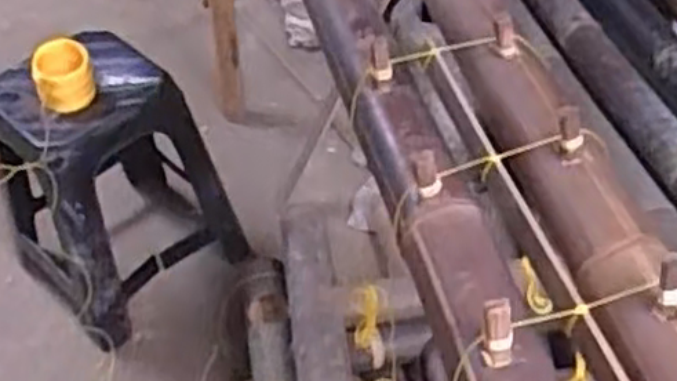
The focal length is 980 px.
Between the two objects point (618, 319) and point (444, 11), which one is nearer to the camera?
point (618, 319)

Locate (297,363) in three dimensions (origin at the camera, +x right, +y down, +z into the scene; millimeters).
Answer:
(-66, 276, 1586)

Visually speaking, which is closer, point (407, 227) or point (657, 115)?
point (407, 227)

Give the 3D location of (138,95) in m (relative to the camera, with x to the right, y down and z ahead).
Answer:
(-0.346, -0.164, 1.706)

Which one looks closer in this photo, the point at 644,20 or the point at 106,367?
the point at 644,20

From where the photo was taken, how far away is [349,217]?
2097 millimetres

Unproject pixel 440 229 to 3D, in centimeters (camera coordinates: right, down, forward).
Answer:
(8.0, 3.1, 77.0)

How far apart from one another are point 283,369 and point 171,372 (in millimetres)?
348

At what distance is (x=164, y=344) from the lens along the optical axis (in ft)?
6.463

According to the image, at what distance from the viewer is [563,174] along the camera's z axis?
780 mm

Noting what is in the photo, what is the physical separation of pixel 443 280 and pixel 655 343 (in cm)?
15.7

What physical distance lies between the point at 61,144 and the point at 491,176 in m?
1.062

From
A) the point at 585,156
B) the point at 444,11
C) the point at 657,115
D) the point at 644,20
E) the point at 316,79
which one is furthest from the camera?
the point at 316,79

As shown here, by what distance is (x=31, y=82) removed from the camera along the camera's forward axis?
1.673 m

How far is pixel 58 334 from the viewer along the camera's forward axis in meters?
1.921

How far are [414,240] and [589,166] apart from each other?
0.493 ft

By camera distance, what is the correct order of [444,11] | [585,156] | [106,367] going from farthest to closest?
1. [106,367]
2. [444,11]
3. [585,156]

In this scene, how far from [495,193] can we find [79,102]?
1.096 meters

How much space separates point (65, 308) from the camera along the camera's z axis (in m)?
1.969

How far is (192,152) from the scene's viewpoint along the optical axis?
1799 mm

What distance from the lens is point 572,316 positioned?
0.655 metres

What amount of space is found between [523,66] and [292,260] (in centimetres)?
91.1

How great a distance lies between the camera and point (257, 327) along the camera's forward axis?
171.4 centimetres
